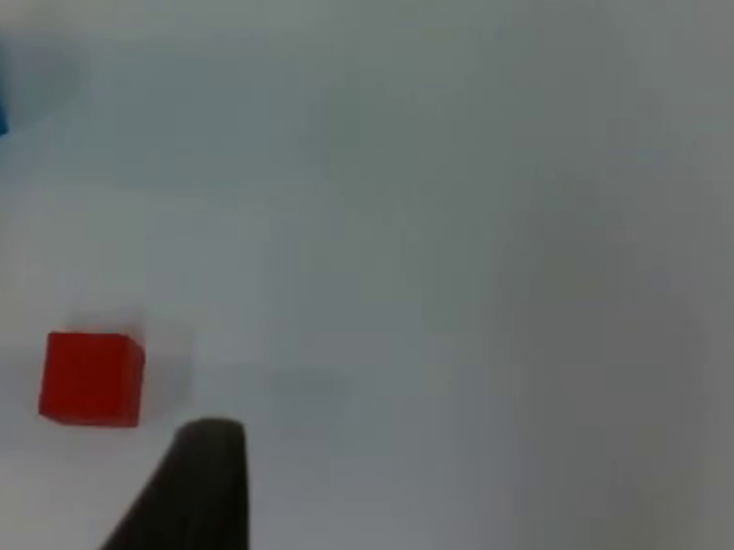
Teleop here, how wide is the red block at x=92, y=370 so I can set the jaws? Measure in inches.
1.3 in
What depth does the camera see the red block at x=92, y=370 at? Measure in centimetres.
41.1 cm
